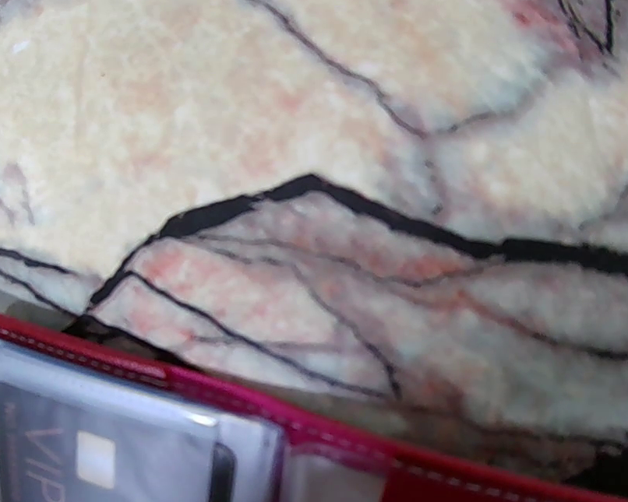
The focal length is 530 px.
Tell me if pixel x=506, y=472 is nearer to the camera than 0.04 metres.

No.

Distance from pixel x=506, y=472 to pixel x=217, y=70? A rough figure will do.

0.08 metres.

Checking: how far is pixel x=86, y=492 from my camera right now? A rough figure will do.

0.09 metres.

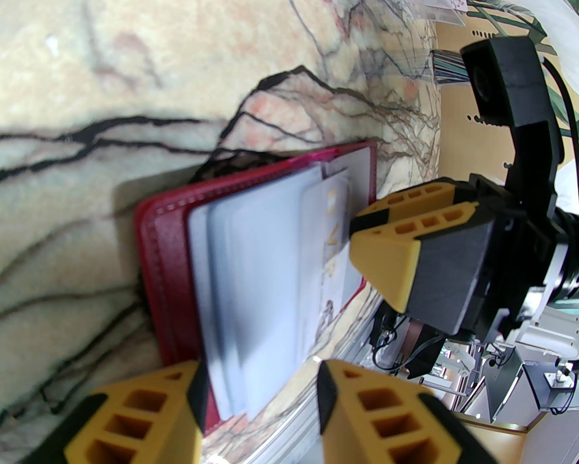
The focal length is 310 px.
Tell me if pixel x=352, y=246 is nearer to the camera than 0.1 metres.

No.

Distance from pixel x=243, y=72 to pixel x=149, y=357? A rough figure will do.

0.09 metres.

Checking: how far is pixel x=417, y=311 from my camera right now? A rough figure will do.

0.12 metres.

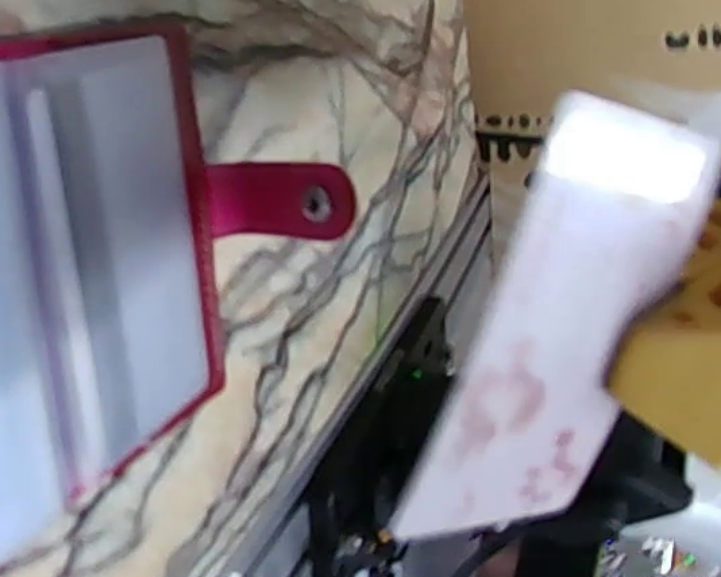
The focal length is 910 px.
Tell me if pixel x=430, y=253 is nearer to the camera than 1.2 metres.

Yes.

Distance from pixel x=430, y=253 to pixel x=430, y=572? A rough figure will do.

0.22 metres.

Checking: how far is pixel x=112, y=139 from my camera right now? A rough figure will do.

0.19 metres.

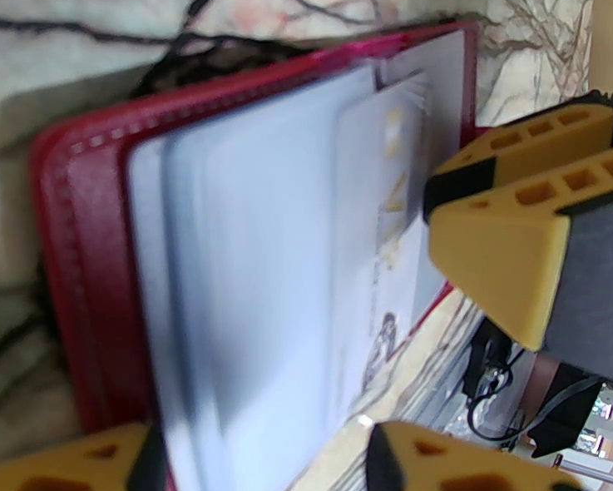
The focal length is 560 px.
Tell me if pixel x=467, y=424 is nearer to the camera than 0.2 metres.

No.

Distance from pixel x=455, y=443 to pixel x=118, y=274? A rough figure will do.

0.06 metres.

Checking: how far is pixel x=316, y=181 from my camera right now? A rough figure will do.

0.10 metres.

